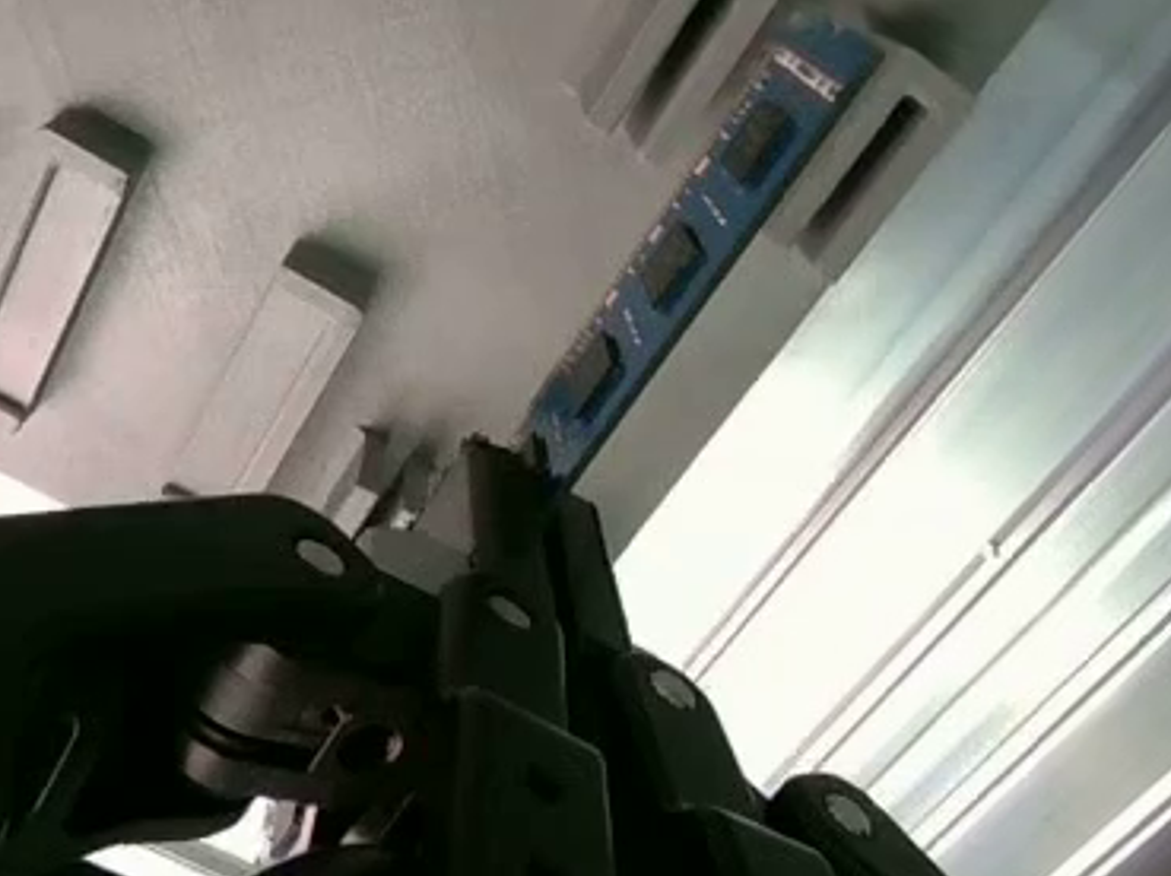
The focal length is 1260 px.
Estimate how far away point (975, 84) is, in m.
0.216
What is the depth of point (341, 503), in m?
0.241
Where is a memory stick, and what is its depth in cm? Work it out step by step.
Position in the image: (699, 217)
Endpoints: (544, 442), (846, 30)
Span in pixels = √((846 - 544)² + (442 - 30)²) = 511 px
Actual span ≈ 6.0 cm
Distance from the camera = focal length · actual span / span in pixels = 1260 · 6.0 / 511 = 14.8 cm
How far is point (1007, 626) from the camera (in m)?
0.278
